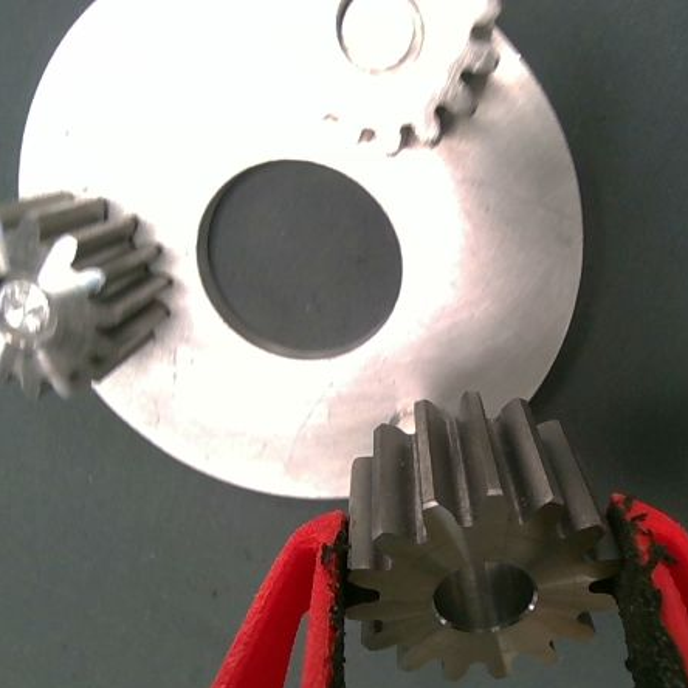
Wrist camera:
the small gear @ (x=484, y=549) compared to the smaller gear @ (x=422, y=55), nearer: small gear
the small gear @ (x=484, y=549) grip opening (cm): 3.7
